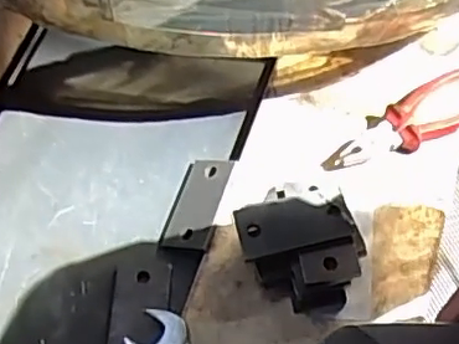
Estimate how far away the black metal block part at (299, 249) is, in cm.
60.6
